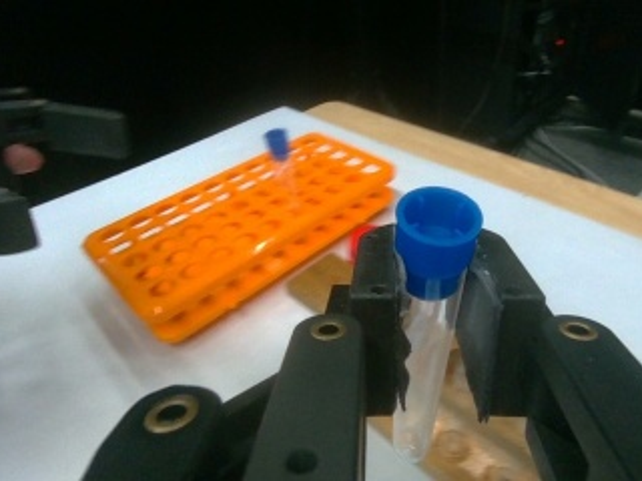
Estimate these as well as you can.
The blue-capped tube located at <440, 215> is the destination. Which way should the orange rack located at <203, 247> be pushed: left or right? right
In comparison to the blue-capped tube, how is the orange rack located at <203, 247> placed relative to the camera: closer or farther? farther
